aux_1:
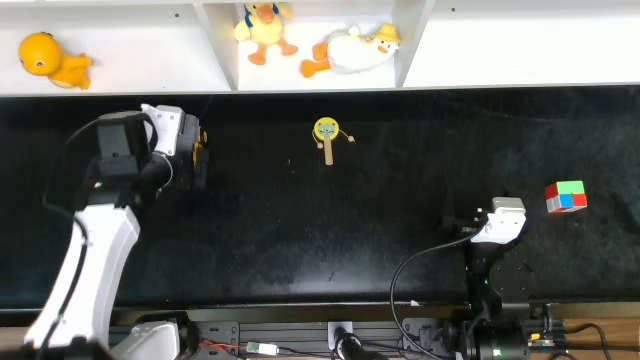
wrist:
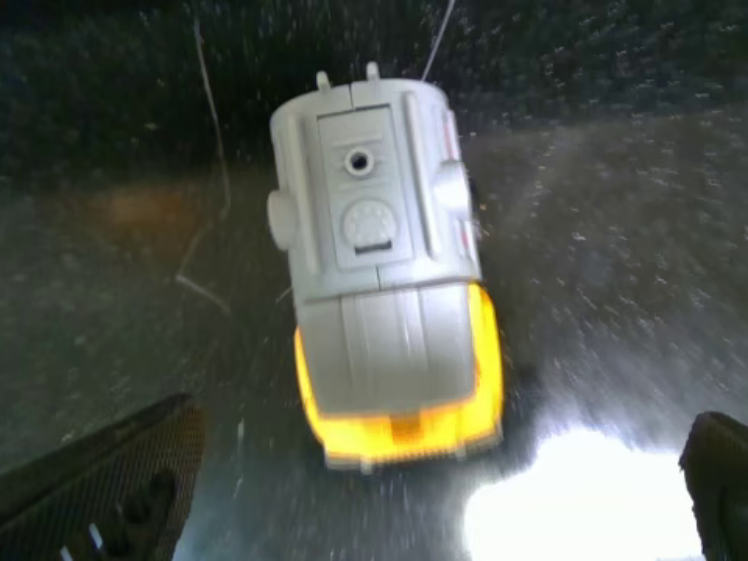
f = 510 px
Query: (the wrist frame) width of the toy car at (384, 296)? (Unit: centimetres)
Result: 4.5 cm
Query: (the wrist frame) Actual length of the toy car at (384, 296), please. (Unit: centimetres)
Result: 9.7 cm
